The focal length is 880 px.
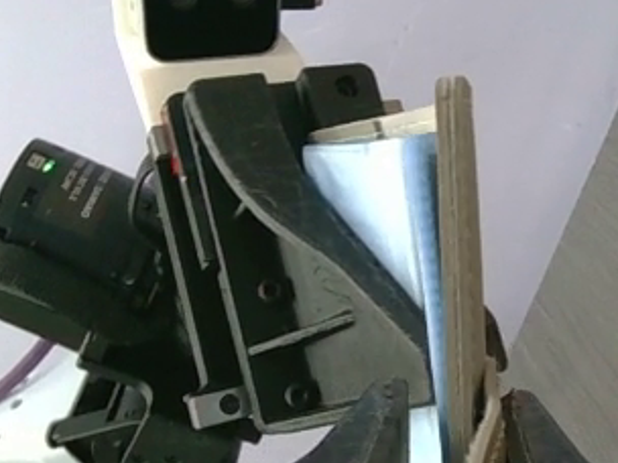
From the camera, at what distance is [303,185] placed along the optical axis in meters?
0.23

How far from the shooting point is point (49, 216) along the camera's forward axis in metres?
0.32

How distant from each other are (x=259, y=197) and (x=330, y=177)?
0.061 feet

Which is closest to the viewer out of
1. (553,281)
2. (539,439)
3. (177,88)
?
(539,439)

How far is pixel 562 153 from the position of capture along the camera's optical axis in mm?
751

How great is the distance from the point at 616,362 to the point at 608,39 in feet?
1.05

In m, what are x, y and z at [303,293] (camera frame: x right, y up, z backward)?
(0.000, -0.016, -0.232)

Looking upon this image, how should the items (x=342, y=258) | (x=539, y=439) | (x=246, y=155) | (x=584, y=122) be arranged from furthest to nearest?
(x=584, y=122)
(x=246, y=155)
(x=342, y=258)
(x=539, y=439)

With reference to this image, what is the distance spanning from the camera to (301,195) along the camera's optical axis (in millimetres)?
227

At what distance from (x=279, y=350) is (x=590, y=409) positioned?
368mm

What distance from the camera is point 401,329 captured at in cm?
18.4

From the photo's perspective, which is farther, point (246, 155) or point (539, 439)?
point (246, 155)

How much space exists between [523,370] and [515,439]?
0.60 m

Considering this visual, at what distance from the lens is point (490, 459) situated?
0.11 meters

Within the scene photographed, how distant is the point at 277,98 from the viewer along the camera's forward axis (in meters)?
0.25

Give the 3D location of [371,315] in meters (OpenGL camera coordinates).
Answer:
(0.015, -0.019, -0.199)

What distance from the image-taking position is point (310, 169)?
237 mm

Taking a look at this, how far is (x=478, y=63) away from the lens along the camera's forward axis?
2.411 ft

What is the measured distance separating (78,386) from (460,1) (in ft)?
1.54

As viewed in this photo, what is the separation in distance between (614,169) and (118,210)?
425 mm

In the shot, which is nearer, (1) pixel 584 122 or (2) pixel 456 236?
(2) pixel 456 236

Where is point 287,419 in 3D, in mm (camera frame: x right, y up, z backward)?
(-5, -50, -234)

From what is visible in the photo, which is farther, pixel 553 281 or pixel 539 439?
pixel 553 281
